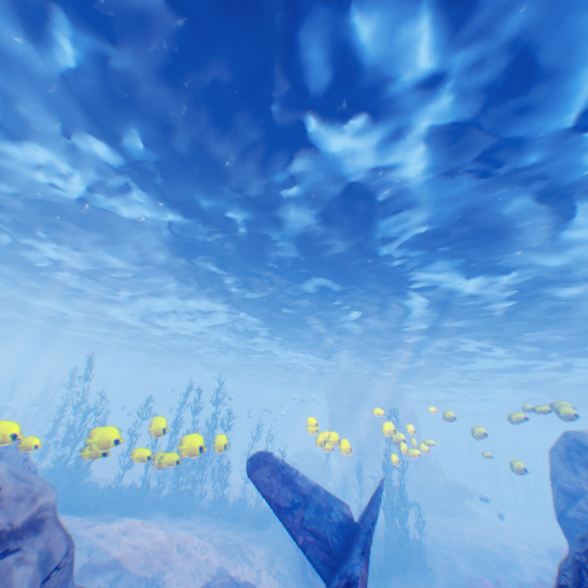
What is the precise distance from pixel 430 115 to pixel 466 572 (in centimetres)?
2314

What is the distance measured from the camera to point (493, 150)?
26.9ft

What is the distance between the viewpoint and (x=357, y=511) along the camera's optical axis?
67.5 ft

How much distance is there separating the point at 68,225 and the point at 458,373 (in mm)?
33673

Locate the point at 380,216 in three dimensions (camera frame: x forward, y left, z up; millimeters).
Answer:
(11094, -3276, 2929)

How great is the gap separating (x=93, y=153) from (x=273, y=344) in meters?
21.4

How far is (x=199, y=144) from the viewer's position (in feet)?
30.3

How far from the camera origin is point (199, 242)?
46.6 ft

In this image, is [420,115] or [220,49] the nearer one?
[220,49]

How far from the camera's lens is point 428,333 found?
21.0m

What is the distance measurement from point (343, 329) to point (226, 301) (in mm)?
8974

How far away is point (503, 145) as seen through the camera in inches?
317

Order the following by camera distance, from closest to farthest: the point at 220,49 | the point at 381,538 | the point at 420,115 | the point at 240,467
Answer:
the point at 220,49 → the point at 420,115 → the point at 381,538 → the point at 240,467

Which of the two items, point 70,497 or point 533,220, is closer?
point 533,220

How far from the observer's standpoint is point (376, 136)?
8.28 m

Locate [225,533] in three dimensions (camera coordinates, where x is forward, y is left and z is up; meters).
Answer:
(15.23, 3.55, -12.40)

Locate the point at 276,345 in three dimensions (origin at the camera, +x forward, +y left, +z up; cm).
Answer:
(2908, 177, -513)

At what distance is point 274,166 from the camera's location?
9656 mm

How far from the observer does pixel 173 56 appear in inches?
280

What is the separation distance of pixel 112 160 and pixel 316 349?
73.7ft

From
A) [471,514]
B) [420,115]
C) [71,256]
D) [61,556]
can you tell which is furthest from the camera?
[471,514]

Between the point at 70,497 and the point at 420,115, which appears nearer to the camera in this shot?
the point at 420,115

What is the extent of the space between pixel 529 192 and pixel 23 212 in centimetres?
2071
